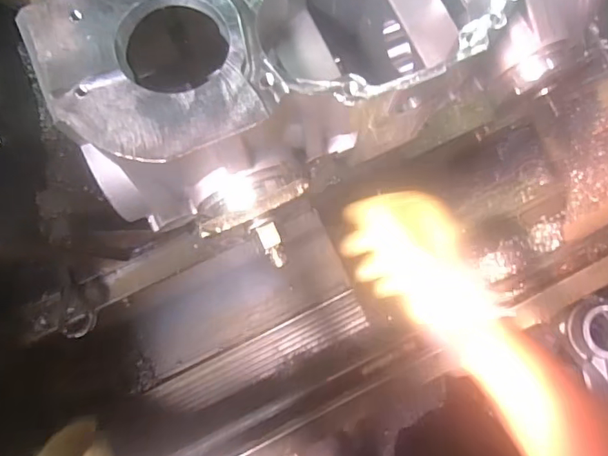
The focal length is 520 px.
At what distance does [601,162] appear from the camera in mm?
1287

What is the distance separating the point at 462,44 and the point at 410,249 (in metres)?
0.159

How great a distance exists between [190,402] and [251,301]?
21.9cm

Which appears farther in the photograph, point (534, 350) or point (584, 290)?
point (584, 290)

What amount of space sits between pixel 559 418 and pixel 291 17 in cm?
35.6

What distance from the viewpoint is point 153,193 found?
16.01 inches

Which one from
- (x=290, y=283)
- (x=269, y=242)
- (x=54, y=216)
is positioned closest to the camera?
(x=269, y=242)

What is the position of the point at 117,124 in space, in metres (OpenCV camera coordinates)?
(-0.118, -0.068, 0.340)

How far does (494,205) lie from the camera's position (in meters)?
1.030

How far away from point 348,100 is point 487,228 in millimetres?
765

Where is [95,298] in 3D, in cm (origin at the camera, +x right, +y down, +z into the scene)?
(-28.2, 9.2, 75.9)

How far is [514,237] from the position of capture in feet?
3.404

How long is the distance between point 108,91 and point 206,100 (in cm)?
6.3

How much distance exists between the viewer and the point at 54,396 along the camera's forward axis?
4.072ft

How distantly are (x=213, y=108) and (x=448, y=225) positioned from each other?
0.673 feet

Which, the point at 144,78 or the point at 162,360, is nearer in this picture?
the point at 144,78

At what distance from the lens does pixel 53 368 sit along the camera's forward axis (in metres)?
1.232

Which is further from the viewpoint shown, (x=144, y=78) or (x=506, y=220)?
(x=506, y=220)

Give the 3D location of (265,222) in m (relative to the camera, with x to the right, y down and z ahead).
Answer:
(-0.029, -0.005, 0.411)

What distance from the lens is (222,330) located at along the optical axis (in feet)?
3.357

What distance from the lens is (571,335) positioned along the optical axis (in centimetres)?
107.0

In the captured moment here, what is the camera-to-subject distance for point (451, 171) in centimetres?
102.0

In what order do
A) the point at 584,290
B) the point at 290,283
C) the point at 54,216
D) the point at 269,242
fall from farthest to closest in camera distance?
the point at 290,283, the point at 584,290, the point at 54,216, the point at 269,242
